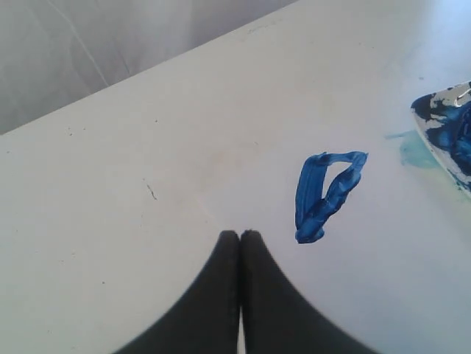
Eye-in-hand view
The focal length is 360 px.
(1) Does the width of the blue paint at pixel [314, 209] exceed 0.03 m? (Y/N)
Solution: Y
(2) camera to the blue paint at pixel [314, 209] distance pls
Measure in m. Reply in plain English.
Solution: It's about 0.390 m away.
